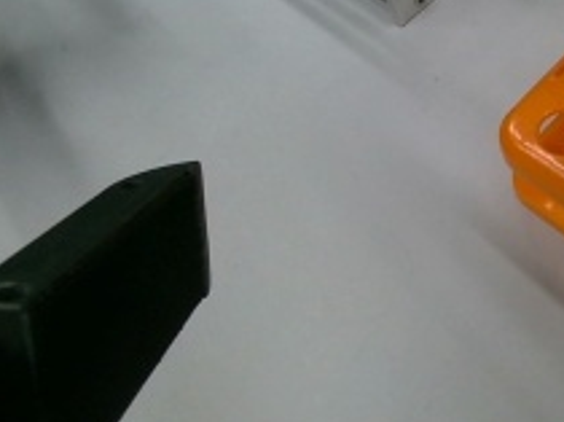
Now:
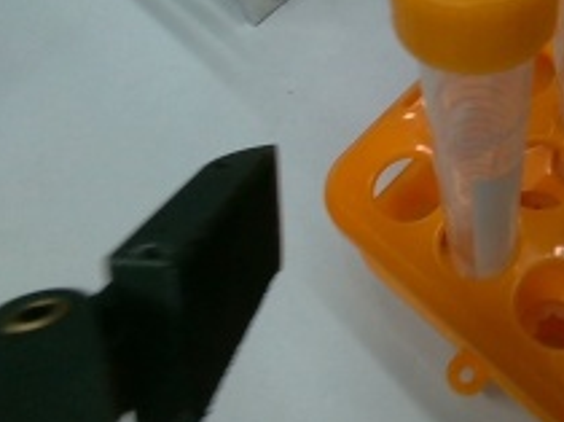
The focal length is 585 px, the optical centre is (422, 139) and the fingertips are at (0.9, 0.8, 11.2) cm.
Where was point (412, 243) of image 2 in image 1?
out of view
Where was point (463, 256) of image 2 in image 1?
out of view
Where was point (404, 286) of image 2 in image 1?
[559, 205]
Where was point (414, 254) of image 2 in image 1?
out of view
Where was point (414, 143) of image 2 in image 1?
[563, 103]
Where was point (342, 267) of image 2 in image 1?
[493, 203]
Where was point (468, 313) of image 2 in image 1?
out of view
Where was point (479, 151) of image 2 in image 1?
out of view
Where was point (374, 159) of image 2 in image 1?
[537, 113]
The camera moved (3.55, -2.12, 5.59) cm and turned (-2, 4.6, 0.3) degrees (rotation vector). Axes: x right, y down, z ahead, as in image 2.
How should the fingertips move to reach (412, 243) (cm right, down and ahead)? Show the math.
Same point in image 1: out of view, so can't triangulate
Depth ≈ 13.7 cm
Right of the camera = (x - centre x) * depth / focal length = (412 - 422) * 13.7 / 585 = -0.2 cm
Down from the camera = (y - centre y) * depth / focal length = (243 - 139) * 13.7 / 585 = 2.4 cm
From the fingertips = (right, down, depth) - fingertips = (-0.2, 2.4, 13.7) - (0.9, 0.8, 11.2) = (-1.1, 1.6, 2.5) cm
Would the fingertips close on that exact spot? no
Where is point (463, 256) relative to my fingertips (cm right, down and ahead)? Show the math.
Same point in image 1: out of view, so can't triangulate
Depth ≈ 12.5 cm
Right of the camera = (x - centre x) * depth / focal length = (463 - 422) * 12.5 / 585 = 0.9 cm
Down from the camera = (y - centre y) * depth / focal length = (256 - 139) * 12.5 / 585 = 2.5 cm
From the fingertips = (right, down, depth) - fingertips = (0.9, 2.5, 12.5) - (0.9, 0.8, 11.2) = (0.0, 1.7, 1.3) cm
Would the fingertips close on that exact spot? no
